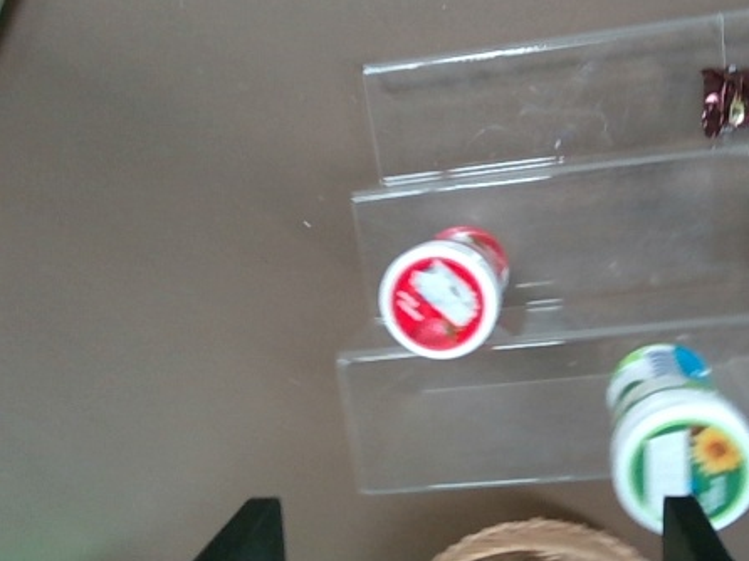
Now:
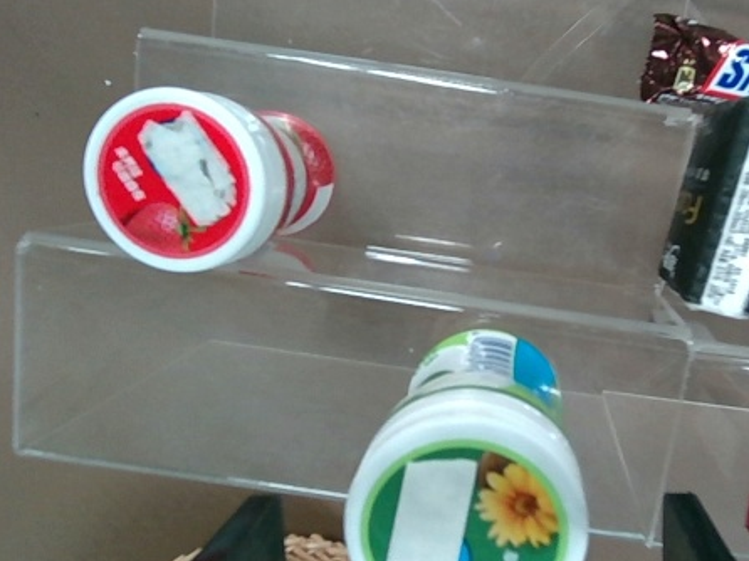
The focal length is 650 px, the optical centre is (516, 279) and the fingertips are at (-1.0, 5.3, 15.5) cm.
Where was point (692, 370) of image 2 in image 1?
out of view
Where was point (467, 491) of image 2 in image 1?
[682, 449]
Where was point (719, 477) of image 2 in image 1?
out of view
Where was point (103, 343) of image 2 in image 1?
[402, 413]
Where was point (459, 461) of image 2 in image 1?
[673, 433]
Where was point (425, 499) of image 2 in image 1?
[660, 459]
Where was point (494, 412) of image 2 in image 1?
[684, 401]
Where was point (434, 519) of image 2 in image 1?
[667, 469]
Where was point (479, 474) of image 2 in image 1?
[686, 438]
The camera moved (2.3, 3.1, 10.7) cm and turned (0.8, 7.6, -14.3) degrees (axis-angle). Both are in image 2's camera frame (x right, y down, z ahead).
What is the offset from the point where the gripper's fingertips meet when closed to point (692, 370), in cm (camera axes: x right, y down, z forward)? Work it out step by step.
In image 1: out of view, so can't triangulate
Estimated depth: about 22.6 cm
Right of the camera = (x - centre x) * depth / focal length = (692 - 516) * 22.6 / 650 = 6.1 cm
Down from the camera = (y - centre y) * depth / focal length = (370 - 279) * 22.6 / 650 = 3.2 cm
From the fingertips = (right, down, depth) - fingertips = (6.1, 3.2, 22.6) - (-1.0, 5.3, 15.5) = (7.1, -2.1, 7.1) cm
Would closing now pinch that exact spot? no
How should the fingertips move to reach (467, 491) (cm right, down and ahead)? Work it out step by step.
In image 1: (682, 449)
Lens distortion: small
Corrected for the turn = (682, 449) rotated by (-0.8, -7.6, 14.3) degrees = (547, 480)
Shift in x = 547 - 467 = 80 px
Pixels from centre = 547 - 516 = 31 px
Depth = (focal length * move right - pixels from centre * move ahead) / shift = (650 * 2.3 - 31 * 10.7) / 80 = (1495 - 331.7) / 80 = 1163.3 / 80 = 14.5 cm
Right of the camera = (x - centre x) * depth / focal length = (467 - 516) * 14.5 / 650 = -1.1 cm
Down from the camera = (y - centre y) * depth / focal length = (491 - 279) * 14.5 / 650 = 4.7 cm
From the fingertips = (right, down, depth) - fingertips = (-1.1, 4.7, 14.5) - (-1.0, 5.3, 15.5) = (-0.1, -0.6, -1.0) cm
Would closing now pinch that exact spot? yes
